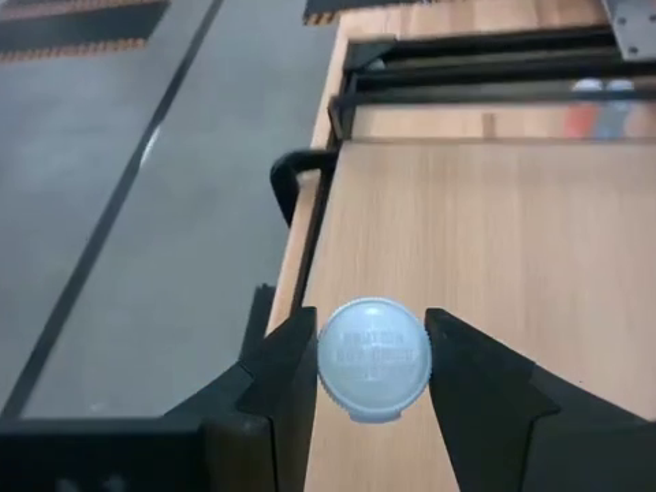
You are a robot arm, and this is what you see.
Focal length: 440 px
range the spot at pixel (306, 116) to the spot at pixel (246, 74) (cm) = 46
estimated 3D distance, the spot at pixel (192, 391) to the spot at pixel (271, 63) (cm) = 151
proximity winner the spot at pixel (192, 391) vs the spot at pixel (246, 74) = spot at pixel (192, 391)
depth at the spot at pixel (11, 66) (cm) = 252
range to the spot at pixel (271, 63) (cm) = 207
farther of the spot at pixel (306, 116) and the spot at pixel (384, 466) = spot at pixel (306, 116)
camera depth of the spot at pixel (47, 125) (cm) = 213
